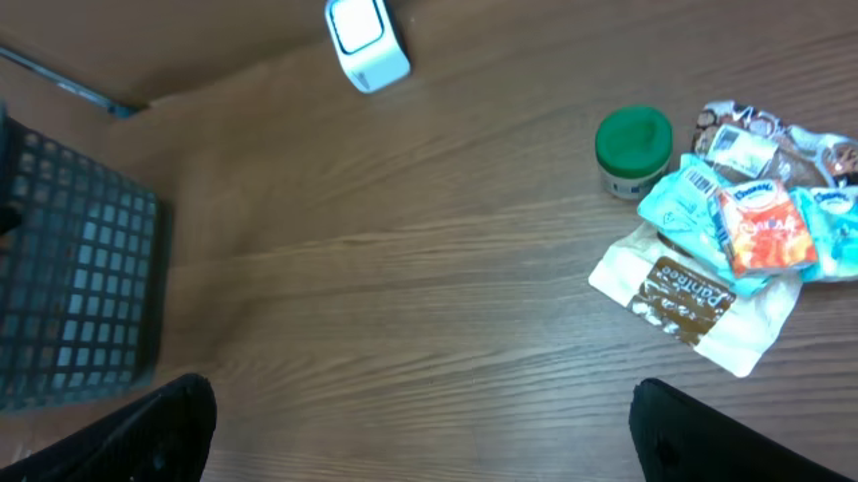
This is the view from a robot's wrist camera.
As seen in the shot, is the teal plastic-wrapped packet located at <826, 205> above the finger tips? Yes.
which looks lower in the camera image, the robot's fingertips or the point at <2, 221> The robot's fingertips.
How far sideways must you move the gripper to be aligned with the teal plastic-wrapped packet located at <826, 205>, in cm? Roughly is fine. 31 centimeters right.
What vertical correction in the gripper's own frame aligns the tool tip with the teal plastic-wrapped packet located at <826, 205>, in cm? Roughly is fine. 4 centimeters down.
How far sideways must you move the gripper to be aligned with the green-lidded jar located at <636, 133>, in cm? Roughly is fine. 19 centimeters right.
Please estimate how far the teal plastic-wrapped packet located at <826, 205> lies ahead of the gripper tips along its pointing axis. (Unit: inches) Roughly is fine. 10 inches.
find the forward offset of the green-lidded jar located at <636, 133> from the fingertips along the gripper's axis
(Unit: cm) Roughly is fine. 33 centimeters.
